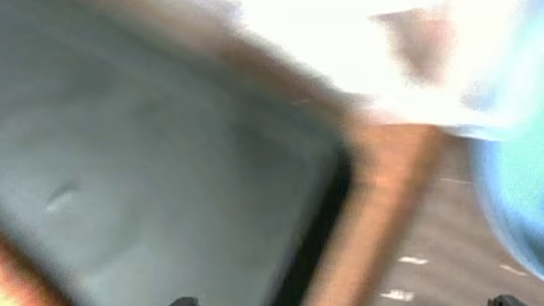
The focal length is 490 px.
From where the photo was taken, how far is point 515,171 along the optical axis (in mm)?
342

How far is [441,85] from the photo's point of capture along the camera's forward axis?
0.326 meters

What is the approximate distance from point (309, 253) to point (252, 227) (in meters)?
0.040

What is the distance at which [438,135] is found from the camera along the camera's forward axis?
33.0cm

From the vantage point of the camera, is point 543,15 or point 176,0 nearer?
point 176,0

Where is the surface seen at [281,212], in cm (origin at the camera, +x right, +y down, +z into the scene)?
(0.7, 3.7, 30.4)

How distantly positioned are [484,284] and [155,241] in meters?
0.225

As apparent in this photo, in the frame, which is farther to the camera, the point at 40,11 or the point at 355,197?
the point at 355,197

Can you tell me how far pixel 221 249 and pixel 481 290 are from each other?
0.608 ft

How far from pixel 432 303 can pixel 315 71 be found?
0.574ft

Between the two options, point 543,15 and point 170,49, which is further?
point 543,15

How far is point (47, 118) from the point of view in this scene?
10.95 inches

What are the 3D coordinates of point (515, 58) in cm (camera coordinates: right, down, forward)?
(18.0, -7.0, 34.0)

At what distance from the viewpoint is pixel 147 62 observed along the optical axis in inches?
11.43

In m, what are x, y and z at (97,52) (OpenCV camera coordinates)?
(-0.094, -0.055, 0.285)

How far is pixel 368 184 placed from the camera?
31.8 cm

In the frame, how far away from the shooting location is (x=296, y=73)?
309 millimetres

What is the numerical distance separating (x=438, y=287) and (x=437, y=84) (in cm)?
14.0

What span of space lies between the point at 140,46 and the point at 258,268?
146 millimetres

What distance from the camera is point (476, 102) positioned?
0.333m

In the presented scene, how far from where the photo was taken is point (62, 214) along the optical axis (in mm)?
278
